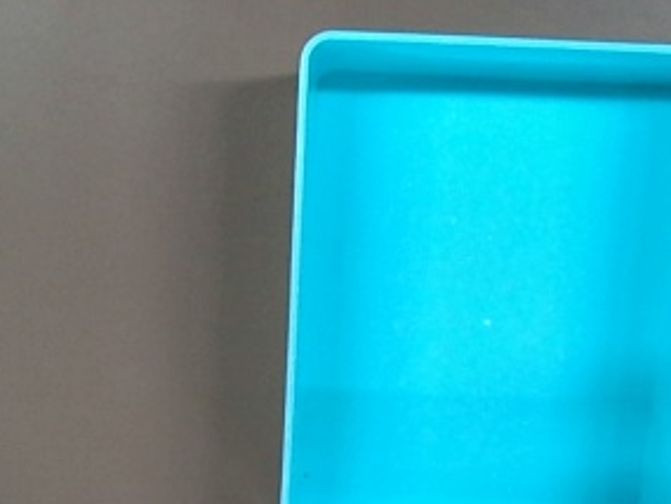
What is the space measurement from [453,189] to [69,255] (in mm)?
233

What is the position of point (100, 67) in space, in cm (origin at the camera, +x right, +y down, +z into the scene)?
(-13.8, -10.8, 53.1)

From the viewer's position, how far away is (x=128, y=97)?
0.53 m

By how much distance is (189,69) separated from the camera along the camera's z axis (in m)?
0.53

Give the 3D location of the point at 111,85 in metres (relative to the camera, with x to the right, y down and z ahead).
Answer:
(-0.131, -0.097, 0.533)

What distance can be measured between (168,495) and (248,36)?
28.4 centimetres

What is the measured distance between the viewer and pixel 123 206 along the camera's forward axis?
1.773ft

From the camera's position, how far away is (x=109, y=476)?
55.8 centimetres

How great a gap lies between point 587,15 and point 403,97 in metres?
0.11

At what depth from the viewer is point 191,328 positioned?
550 millimetres

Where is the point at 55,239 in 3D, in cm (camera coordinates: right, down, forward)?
(-16.9, -0.8, 54.1)

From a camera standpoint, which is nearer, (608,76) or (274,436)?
(608,76)

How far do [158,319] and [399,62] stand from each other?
0.21 m

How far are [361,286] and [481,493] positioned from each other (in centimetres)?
15.2

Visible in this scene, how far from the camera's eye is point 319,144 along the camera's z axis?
53.9cm

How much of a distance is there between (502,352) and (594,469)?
9.5cm

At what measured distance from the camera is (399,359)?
0.56 meters

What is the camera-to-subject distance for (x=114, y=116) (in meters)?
0.54

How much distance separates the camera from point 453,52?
0.46m
